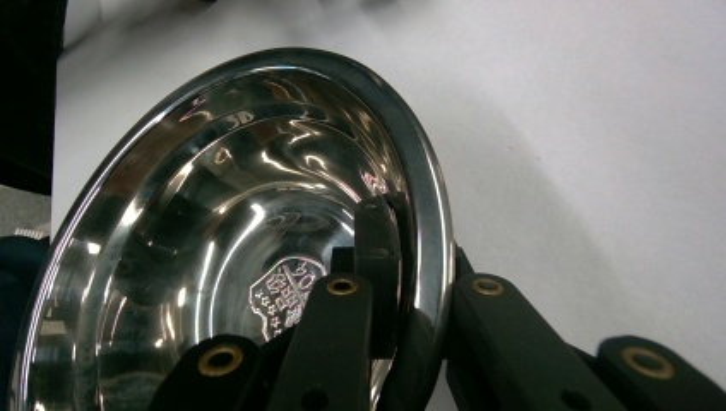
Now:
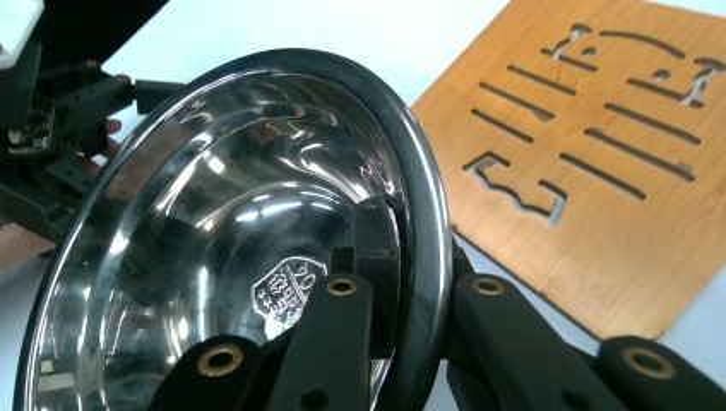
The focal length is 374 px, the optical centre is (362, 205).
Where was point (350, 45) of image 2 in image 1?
out of view
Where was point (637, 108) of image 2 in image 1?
out of view
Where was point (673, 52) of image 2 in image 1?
out of view
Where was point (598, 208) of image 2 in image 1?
out of view
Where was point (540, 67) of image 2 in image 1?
out of view
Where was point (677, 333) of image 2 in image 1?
out of view
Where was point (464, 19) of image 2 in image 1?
out of view
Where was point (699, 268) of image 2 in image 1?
out of view
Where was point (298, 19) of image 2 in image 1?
out of view
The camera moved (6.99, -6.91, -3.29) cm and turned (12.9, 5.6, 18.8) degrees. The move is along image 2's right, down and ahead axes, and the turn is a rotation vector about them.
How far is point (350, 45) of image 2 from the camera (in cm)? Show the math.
In image 1: out of view, so can't triangulate
Depth ≈ 24.4 cm
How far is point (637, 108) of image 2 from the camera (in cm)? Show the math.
In image 1: out of view, so can't triangulate
Depth ≈ 15.4 cm
